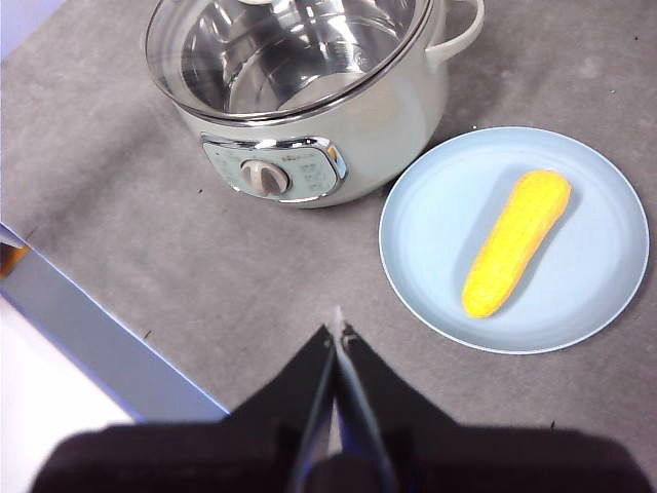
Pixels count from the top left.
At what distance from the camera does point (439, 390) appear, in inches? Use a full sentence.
From the lens, point (439, 390) is about 14 in away.

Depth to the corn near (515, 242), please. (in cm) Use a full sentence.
Measured from the camera, the corn near (515, 242) is 34 cm away.

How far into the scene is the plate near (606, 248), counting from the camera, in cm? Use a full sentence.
Along the camera's viewing axis, the plate near (606, 248) is 36 cm out.

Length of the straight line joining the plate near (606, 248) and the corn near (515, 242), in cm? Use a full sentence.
The Euclidean distance from the plate near (606, 248) to the corn near (515, 242) measures 8 cm.

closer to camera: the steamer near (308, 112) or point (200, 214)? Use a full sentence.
Out of the steamer near (308, 112) and point (200, 214), closest to the camera is the steamer near (308, 112).

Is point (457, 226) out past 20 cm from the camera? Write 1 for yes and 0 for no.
1

